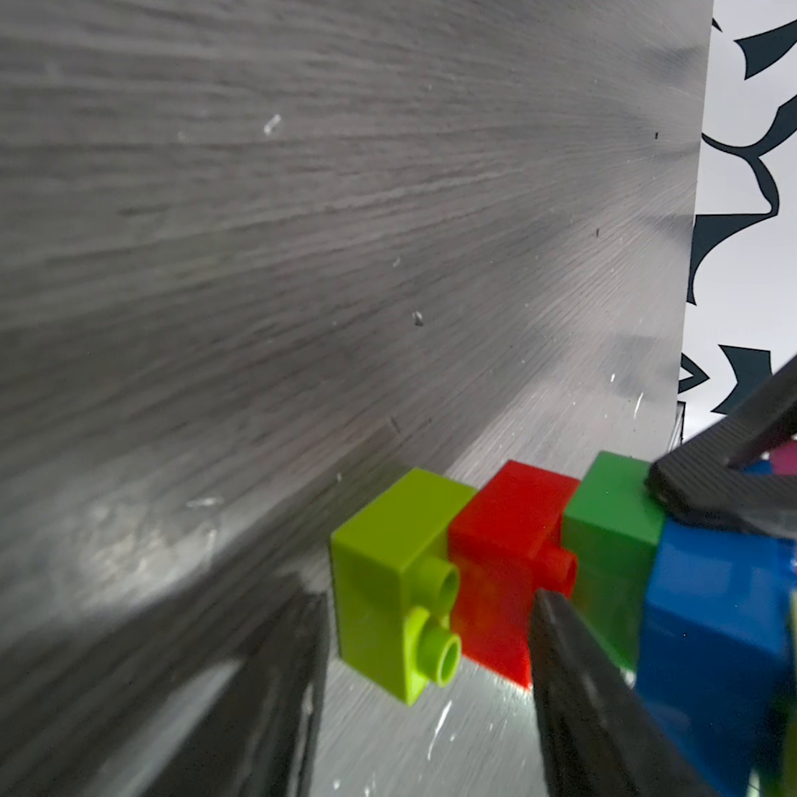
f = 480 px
1. How far in front of the end effector tip, along its axis, is the lego near (511, 526) in meters? Roughly is fine. Digits only.
0.01
2. how do i move the hand so it points straight at the lego near (511, 526), left/right and up/down
Report lengths in meters. Roughly is fine. Digits only. Positive means left and up.
(-0.02, +0.02)
3. Homework: given the wrist camera view, must the robot's hand move up or down to point directly at the green block near (403, 533)?
up
